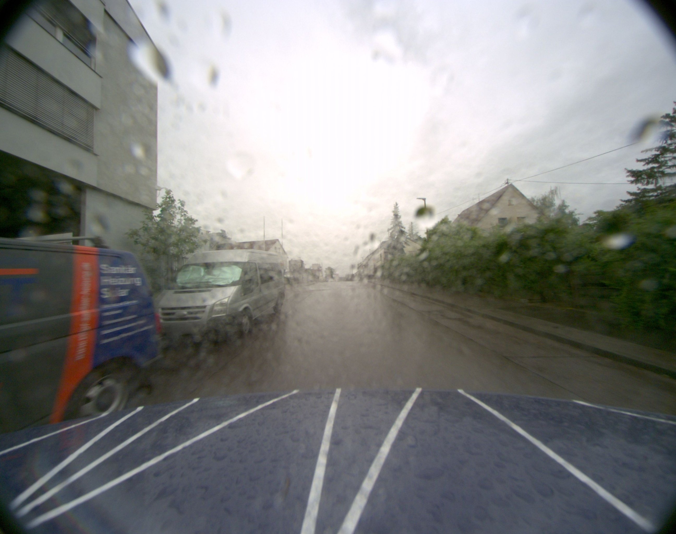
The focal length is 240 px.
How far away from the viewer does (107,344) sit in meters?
2.42

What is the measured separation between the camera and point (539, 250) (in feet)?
26.4

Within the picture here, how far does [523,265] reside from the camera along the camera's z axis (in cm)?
821

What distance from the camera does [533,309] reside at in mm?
7910

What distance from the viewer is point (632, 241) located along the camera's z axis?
486cm

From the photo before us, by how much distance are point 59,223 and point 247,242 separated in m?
49.5

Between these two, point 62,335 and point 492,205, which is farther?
point 492,205

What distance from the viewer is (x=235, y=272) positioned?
6.07 metres

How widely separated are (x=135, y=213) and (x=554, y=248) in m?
17.8

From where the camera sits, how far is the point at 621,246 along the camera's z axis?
5.05 m

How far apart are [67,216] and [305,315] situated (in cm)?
1482

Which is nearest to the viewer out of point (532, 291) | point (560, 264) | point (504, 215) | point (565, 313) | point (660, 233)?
point (660, 233)

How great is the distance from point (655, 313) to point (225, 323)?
27.9 ft

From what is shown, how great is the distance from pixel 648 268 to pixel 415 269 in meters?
14.1

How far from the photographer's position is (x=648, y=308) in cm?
458

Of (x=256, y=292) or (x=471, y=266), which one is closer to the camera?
(x=256, y=292)

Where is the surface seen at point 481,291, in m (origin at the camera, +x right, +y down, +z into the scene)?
(6.34, 0.96, 10.59)

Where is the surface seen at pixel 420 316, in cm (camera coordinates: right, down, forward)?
(283, 164, 833)

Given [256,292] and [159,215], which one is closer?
[256,292]

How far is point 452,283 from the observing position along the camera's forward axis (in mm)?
12974

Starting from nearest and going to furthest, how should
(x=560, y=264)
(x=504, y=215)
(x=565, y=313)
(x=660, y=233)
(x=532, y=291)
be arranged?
(x=660, y=233)
(x=565, y=313)
(x=532, y=291)
(x=560, y=264)
(x=504, y=215)

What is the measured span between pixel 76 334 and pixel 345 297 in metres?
12.2

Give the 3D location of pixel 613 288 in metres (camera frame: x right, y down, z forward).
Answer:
(6.26, 0.44, 5.43)
